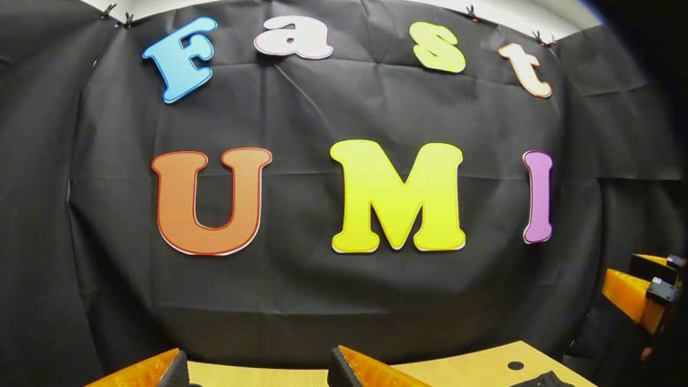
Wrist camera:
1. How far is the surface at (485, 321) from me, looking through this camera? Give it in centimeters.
67.0 cm
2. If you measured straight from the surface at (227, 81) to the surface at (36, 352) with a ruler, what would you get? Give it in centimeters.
96.0 cm
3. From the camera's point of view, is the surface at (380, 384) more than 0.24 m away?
No
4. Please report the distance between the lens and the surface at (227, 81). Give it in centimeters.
68.2 cm
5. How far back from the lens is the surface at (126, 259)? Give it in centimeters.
53.3 cm
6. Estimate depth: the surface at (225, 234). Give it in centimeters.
60.2 cm
